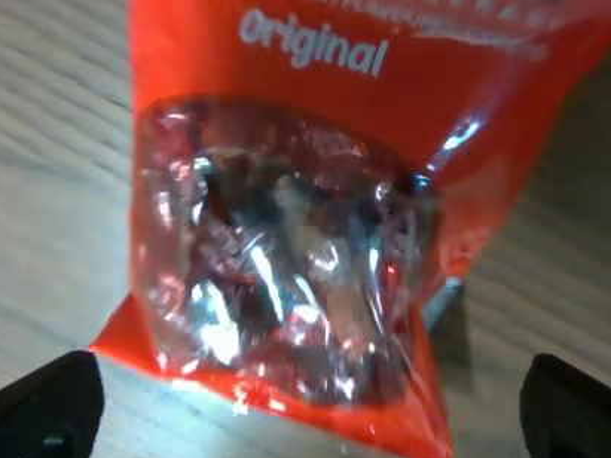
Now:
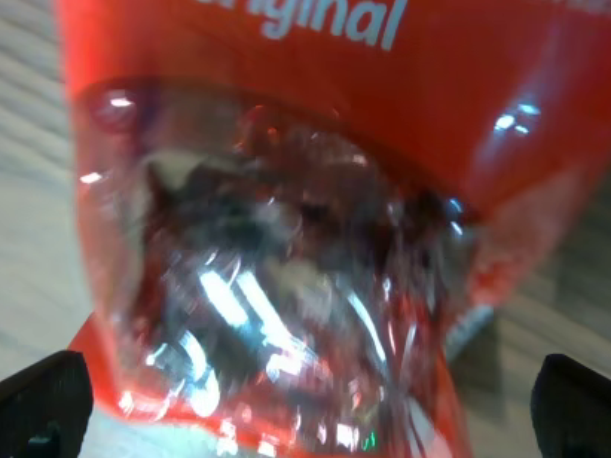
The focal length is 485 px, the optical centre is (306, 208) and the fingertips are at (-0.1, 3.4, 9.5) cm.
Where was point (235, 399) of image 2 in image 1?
[254, 354]
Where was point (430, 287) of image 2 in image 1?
[408, 251]
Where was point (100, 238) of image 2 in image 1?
[151, 221]
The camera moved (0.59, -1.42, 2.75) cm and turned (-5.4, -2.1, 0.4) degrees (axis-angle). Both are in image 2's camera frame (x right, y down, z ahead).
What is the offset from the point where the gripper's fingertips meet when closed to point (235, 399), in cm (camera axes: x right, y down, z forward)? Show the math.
Match in image 1: (254, 354)
Lens distortion: small
Without the rotation = (254, 354) rotated by (5.4, 2.1, -0.4) degrees = (274, 305)
Parallax in y = 305 - 399 = -94 px
Pixels from centre = 305 - 208 = 97 px
Depth = (focal length * move down - pixels from centre * move ahead) / parallax = (485 * (-1.42) - 97 * 2.75) / (-94) = (-688.7 - 266.75) / (-94) = -955.45 / (-94) = 10.2 cm
Right of the camera = (x - centre x) * depth / focal length = (235 - 306) * 10.2 / 485 = -1.5 cm
Down from the camera = (y - centre y) * depth / focal length = (399 - 208) * 10.2 / 485 = 4.0 cm
From the fingertips = (right, down, depth) - fingertips = (-1.5, 4.0, 10.2) - (-0.1, 3.4, 9.5) = (-1.4, 0.6, 0.7) cm
If I closed now, would that point be between the fingertips? yes
